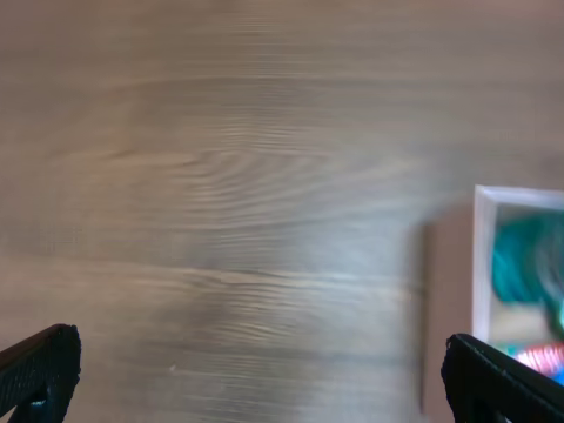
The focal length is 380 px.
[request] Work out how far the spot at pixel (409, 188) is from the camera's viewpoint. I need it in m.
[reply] 0.393 m
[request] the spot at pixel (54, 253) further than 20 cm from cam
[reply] yes
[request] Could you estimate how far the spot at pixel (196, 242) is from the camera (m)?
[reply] 0.384 m
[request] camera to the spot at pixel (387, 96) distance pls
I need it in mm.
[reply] 414 mm
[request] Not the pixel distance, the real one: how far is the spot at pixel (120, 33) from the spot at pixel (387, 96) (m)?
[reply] 0.315 m
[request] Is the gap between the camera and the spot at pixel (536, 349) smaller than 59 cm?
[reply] yes
